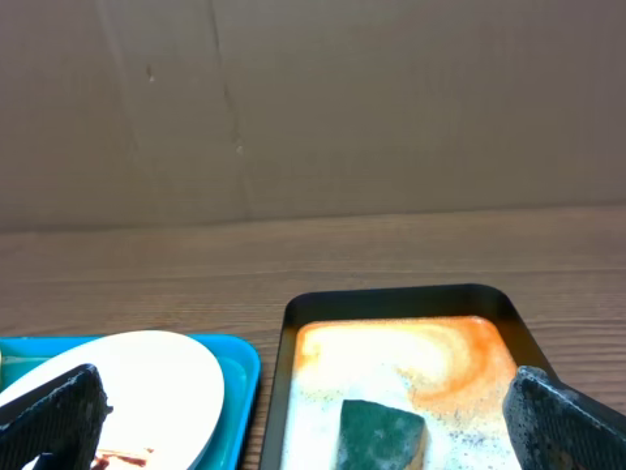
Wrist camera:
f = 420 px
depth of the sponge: 256 mm.
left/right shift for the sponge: Right: 47 mm.
